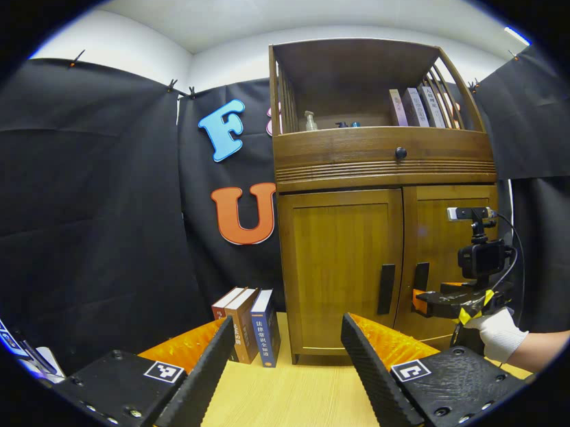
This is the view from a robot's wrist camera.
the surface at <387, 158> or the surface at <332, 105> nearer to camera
The surface at <387, 158>

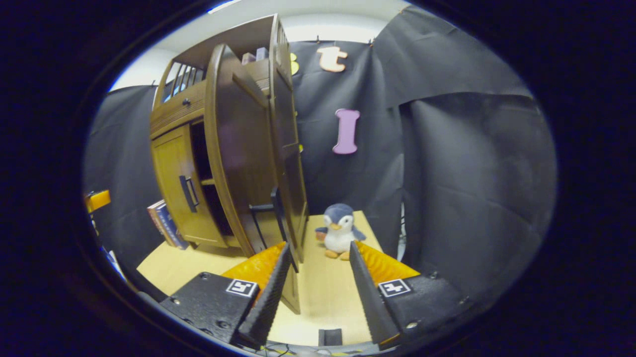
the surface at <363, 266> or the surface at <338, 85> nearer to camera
The surface at <363, 266>

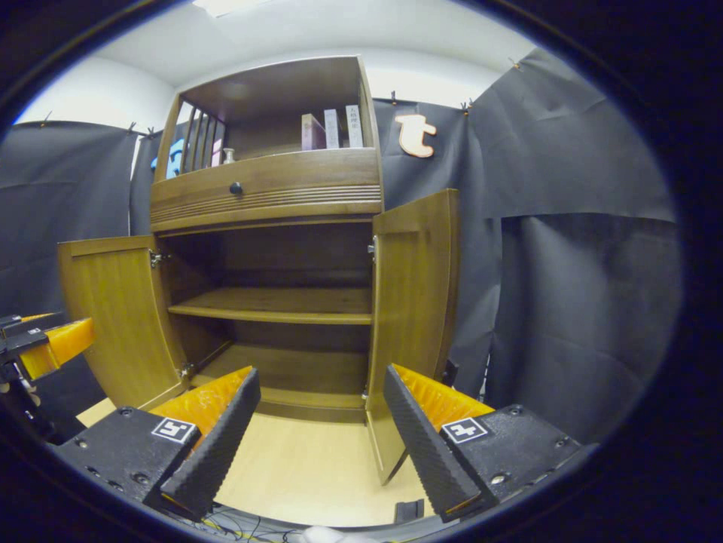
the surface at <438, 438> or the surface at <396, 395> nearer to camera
The surface at <438, 438>

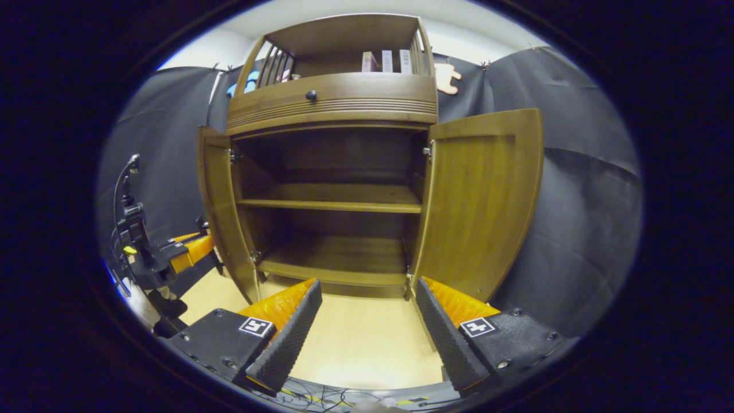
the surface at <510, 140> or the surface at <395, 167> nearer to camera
The surface at <510, 140>

